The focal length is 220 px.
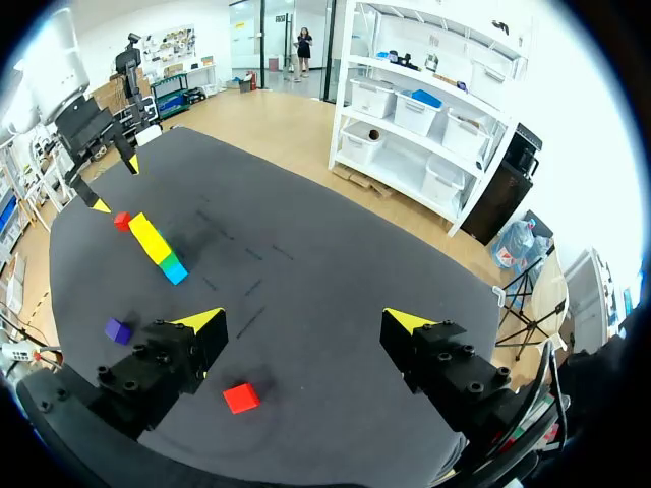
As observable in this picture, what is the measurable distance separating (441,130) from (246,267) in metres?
1.575

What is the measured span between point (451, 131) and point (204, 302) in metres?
1.383

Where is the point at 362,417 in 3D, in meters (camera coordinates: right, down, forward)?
(0.062, 0.224, 0.192)

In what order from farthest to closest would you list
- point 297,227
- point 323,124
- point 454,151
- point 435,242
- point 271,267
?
point 323,124 > point 435,242 > point 454,151 > point 297,227 > point 271,267

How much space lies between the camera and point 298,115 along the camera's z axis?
7.962ft

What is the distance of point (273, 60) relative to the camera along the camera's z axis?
10.337ft

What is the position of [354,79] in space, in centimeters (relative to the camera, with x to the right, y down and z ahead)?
(28.1, -106.0, 114.2)

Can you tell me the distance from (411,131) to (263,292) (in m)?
1.295

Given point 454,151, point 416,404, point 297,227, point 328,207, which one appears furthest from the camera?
point 454,151

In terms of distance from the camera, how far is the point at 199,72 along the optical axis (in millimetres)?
2541

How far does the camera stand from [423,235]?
1.321m

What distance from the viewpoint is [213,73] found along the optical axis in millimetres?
2695

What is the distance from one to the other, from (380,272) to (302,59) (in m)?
4.258

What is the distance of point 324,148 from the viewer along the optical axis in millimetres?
1909

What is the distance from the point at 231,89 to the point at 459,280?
469.0 centimetres

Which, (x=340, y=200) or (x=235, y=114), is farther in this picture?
(x=235, y=114)

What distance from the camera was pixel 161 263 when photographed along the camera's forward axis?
0.250 metres

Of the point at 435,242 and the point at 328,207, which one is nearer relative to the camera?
the point at 328,207

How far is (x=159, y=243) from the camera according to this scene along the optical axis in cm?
23.7

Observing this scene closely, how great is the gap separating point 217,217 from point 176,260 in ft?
0.441

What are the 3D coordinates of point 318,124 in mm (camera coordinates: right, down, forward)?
(73, -1322, 2274)

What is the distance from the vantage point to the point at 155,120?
2013 millimetres
